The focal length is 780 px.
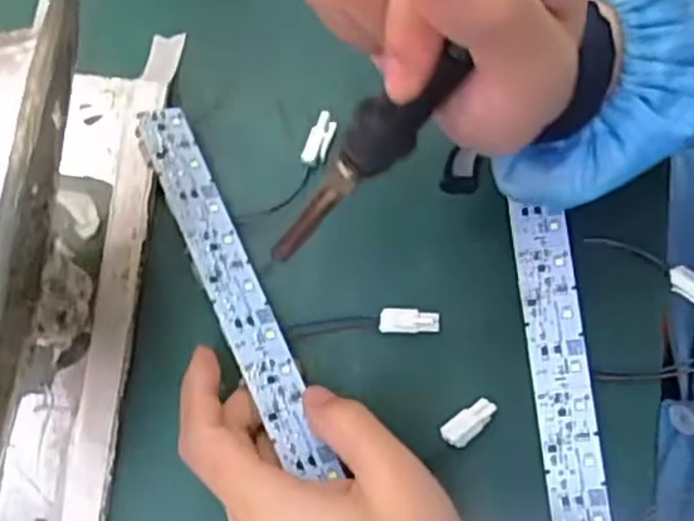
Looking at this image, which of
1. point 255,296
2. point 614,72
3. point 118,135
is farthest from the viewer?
point 118,135

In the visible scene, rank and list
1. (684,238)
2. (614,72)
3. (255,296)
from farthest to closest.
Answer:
1. (684,238)
2. (255,296)
3. (614,72)

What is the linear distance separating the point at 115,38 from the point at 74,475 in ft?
0.694

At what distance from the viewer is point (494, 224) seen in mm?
357

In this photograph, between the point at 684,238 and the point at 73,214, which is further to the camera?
the point at 684,238

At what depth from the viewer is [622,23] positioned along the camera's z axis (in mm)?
296

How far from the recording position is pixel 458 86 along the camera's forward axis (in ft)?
0.788

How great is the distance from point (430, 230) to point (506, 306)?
0.049 meters

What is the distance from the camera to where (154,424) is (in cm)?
34.4

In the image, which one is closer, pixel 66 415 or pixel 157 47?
pixel 66 415

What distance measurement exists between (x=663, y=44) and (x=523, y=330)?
0.423 feet

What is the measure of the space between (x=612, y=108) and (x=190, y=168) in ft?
0.598

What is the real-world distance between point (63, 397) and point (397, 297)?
0.514ft

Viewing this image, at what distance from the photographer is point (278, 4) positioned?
1.303ft

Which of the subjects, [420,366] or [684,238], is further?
[684,238]

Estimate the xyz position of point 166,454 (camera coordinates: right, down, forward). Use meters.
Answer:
(-0.080, 0.087, 0.340)

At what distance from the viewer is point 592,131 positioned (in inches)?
12.15

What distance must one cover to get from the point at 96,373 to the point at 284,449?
0.098 metres

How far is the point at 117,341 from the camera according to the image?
349 millimetres

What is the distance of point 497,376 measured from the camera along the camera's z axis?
0.344 meters

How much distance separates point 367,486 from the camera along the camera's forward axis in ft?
0.908

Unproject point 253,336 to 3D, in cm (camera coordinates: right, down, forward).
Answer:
(-3.9, 3.2, 32.6)

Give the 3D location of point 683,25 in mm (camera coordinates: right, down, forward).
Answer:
(125, -87, 296)
